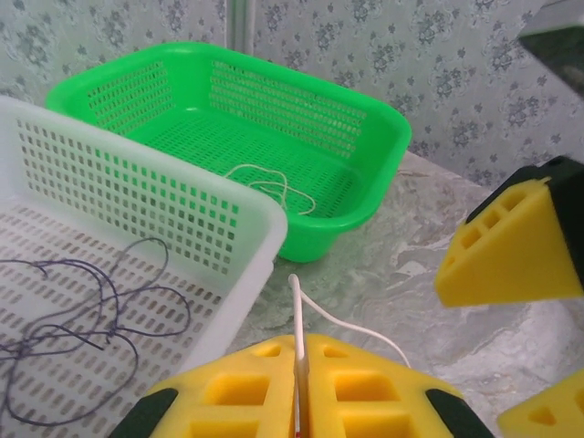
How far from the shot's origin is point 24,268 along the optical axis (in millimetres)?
330

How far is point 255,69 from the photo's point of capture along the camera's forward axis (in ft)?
1.668

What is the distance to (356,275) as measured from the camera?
0.388m

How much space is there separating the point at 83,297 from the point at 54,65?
1.165 ft

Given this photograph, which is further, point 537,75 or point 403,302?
point 537,75

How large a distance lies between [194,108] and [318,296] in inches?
14.58

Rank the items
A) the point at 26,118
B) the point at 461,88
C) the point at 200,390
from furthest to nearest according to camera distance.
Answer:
1. the point at 461,88
2. the point at 26,118
3. the point at 200,390

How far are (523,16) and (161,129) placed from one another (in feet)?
1.688

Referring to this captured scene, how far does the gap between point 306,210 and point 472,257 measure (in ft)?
0.969

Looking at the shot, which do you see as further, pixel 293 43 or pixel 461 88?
pixel 293 43

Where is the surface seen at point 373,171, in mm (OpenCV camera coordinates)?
(98, -61, 454)

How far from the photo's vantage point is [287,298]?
0.355 metres

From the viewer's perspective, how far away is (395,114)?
45.2 centimetres

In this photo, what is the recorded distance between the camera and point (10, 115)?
1.136 ft

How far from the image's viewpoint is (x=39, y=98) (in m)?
0.489

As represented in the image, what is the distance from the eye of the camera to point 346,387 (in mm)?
71

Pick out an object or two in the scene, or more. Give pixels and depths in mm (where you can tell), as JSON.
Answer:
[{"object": "green basket", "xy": [310, 235], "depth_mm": 320}, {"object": "white cable", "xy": [298, 315]}]

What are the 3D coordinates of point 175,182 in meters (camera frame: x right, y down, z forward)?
(-0.107, -0.033, 0.317)
